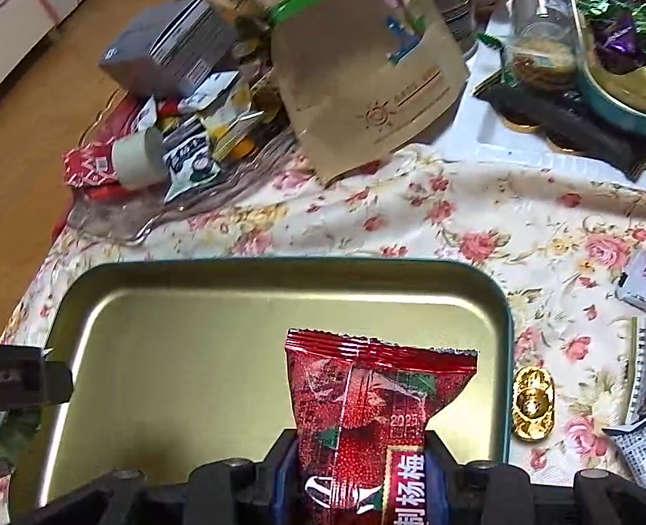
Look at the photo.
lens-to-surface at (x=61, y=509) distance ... 3 inches
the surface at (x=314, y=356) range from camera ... 5 inches
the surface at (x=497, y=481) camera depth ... 3 inches
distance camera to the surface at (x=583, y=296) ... 10 inches
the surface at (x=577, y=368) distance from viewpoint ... 10 inches
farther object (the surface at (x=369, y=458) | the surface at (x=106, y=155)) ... The surface at (x=106, y=155)
